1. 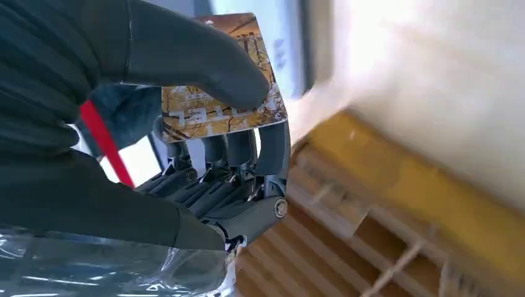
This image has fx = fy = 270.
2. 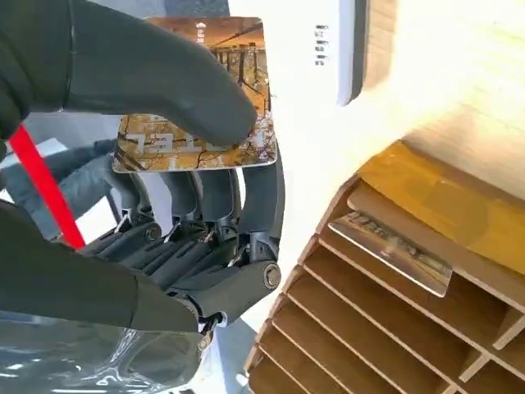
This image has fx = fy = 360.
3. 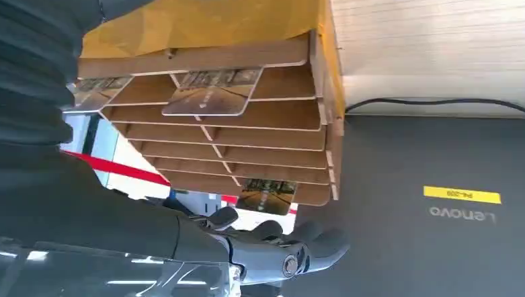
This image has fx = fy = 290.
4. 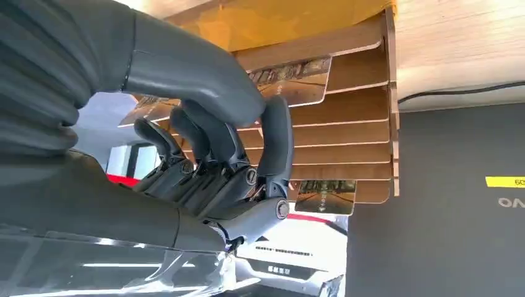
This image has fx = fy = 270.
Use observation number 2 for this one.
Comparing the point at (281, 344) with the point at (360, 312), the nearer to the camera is the point at (360, 312).
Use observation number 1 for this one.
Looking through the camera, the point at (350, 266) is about 8.2 inches away.
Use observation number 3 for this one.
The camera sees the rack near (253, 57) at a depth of 6.5 inches.
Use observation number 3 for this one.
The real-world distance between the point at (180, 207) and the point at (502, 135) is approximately 50.5 inches.
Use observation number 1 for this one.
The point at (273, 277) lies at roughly 10.1 inches from the camera.
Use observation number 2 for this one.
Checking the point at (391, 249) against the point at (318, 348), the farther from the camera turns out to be the point at (318, 348).
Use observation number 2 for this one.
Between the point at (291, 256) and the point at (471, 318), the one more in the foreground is the point at (471, 318).
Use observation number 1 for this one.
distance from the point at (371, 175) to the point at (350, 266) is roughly 2.9 inches
